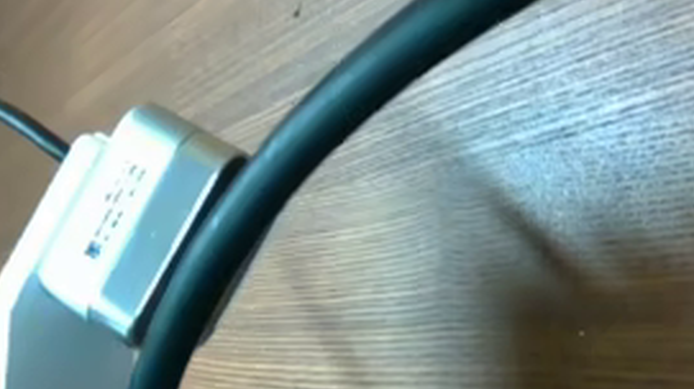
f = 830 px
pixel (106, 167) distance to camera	15.6 centimeters
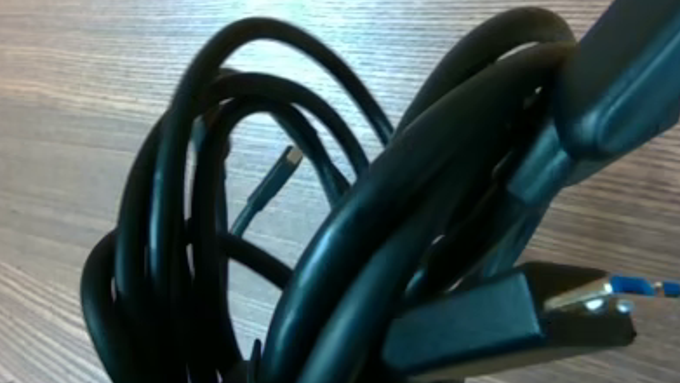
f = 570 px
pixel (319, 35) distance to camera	26.5 centimeters
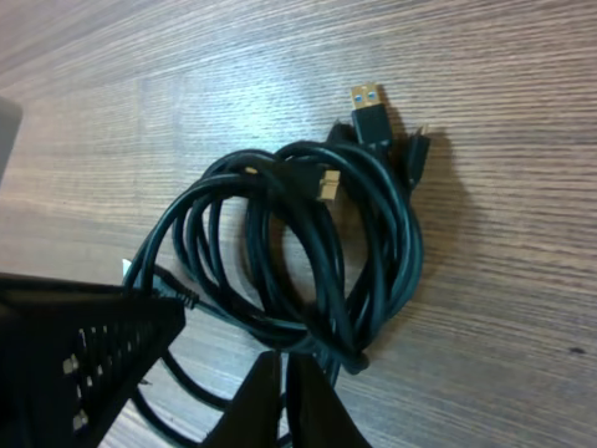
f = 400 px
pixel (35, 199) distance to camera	35.1 centimeters
